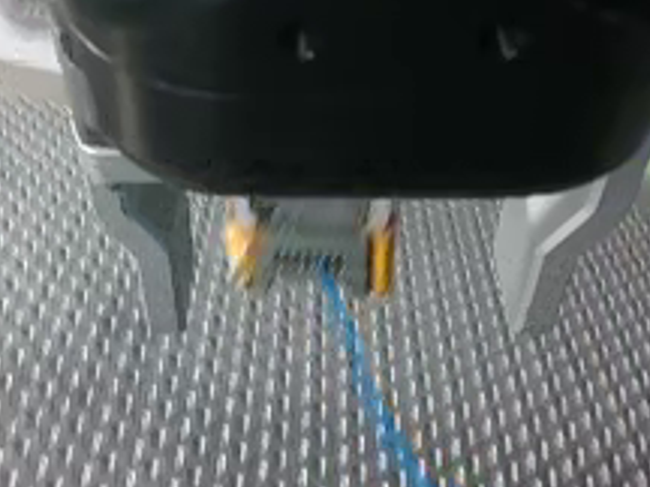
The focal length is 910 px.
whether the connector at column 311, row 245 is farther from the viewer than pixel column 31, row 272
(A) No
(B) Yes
(A)
